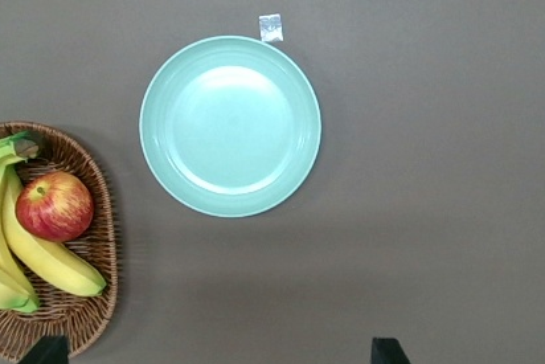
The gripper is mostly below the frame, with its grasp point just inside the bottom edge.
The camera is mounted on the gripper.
In the camera on the hand, the plate @ column 230, row 111 is how much up or down from the gripper center line (cm)?
Answer:
up by 7.3
Along the approach axis only, how far from the fingertips to the plate @ column 230, row 111 (cm)?
Answer:
41.8
